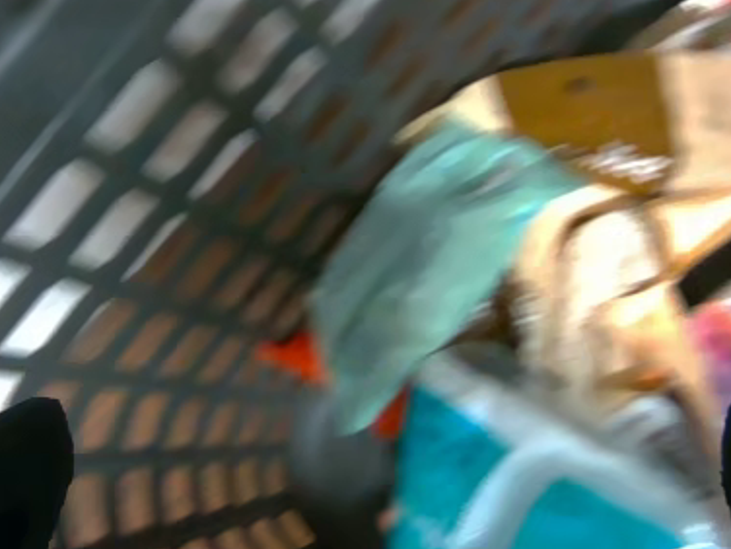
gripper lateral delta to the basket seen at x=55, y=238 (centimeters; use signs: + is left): +9.1
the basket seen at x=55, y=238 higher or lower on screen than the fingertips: higher
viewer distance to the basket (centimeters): 18.4
